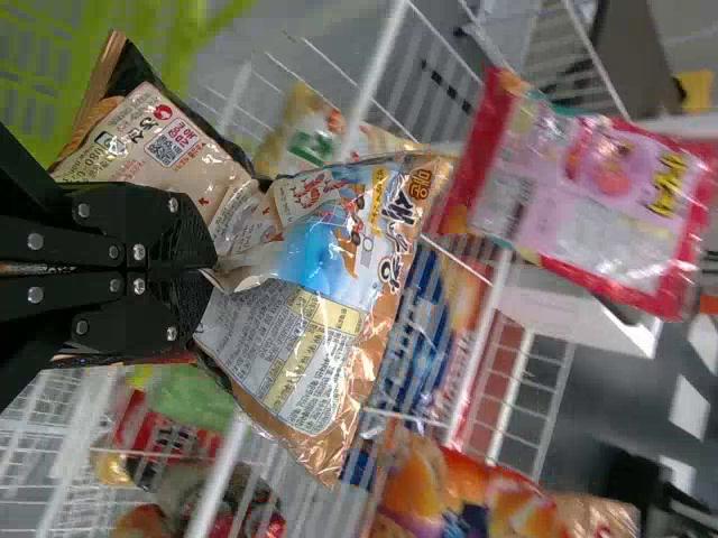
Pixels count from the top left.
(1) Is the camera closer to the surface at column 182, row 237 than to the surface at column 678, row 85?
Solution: Yep
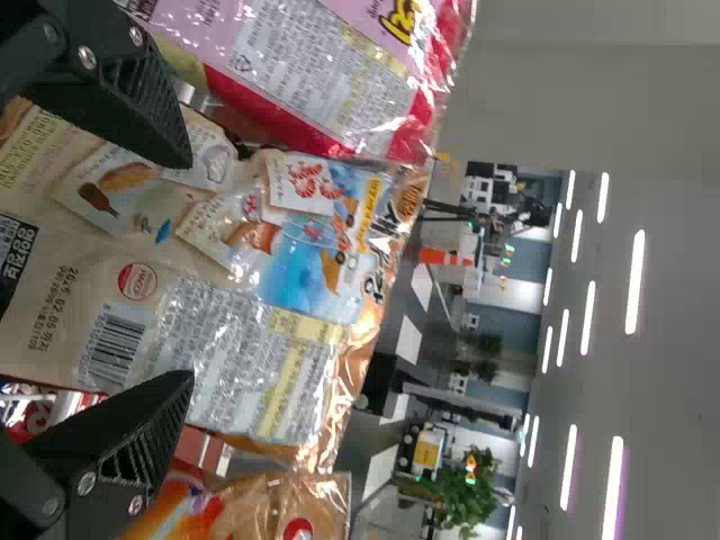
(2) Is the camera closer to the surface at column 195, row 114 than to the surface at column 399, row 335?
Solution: Yep
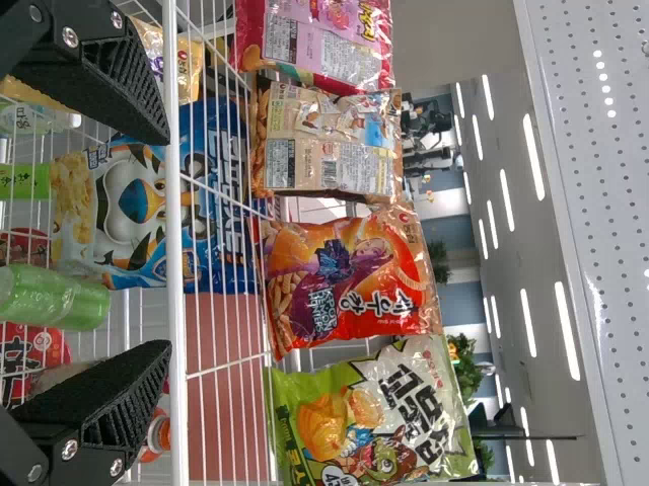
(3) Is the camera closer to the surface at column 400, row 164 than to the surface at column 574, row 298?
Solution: Nope
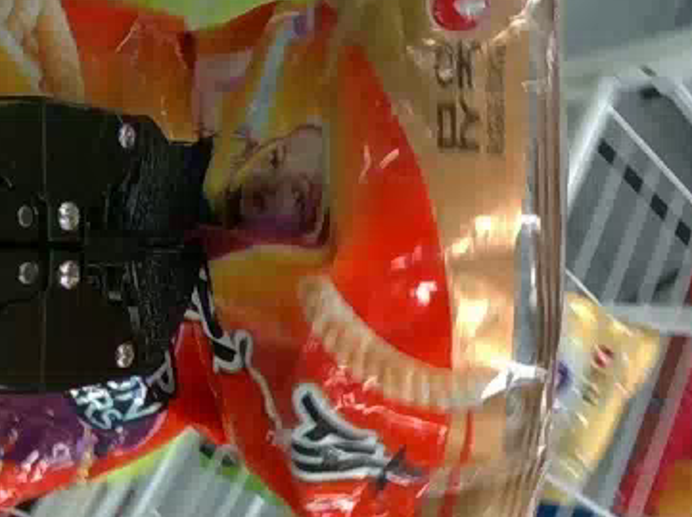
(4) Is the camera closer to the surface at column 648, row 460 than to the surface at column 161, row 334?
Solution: Nope
